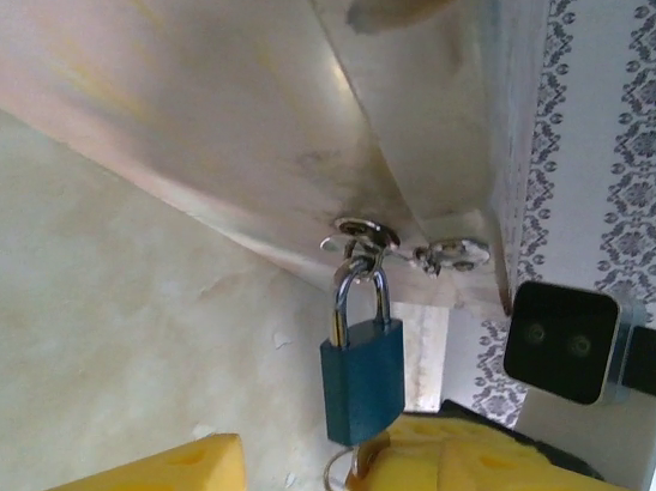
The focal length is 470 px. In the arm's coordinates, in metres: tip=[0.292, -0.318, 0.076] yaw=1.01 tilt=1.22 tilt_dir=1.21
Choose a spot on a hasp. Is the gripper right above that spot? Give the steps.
Hasp: at (368, 229)
Where the gripper would land: (108, 404)
Error right in the picture ~ 0.026 m
Error up in the picture ~ 0.042 m
Picture right, in the arm's axes = (cos(yaw), sin(yaw)) = (cos(1.01), sin(1.01)) = (0.532, 0.847)
Picture up, in the arm's axes = (-sin(yaw), cos(yaw)) = (-0.847, 0.532)
Move = error right * picture right + error up * picture up = 0.026 * (0.532, 0.847) + 0.042 * (-0.847, 0.532) = (-0.022, 0.044) m
Target = tip + move = (0.292, -0.318) + (-0.022, 0.044) = (0.270, -0.274) m
Distance to move = sqrt((-0.022)**2 + 0.044**2) = 0.049 m
Lined up (within 0.02 m)? 0.049 >= 0.02, so no
